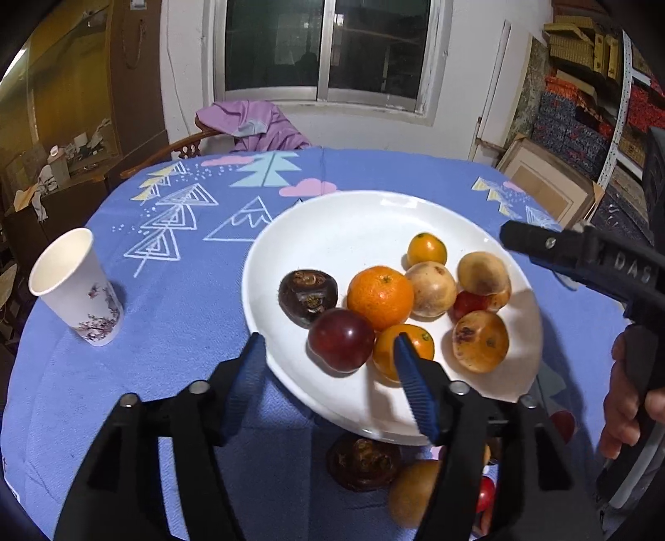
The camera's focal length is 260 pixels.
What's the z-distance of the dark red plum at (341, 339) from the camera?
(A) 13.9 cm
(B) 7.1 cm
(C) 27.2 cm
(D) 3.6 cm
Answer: A
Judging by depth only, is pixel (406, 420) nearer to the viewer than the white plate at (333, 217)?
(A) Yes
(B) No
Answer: A
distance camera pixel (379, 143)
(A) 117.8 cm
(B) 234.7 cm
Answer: A
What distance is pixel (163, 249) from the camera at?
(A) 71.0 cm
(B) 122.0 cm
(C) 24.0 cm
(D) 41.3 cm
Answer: C
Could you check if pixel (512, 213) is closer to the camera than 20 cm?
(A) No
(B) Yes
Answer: A
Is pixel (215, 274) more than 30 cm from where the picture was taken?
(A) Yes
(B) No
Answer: B
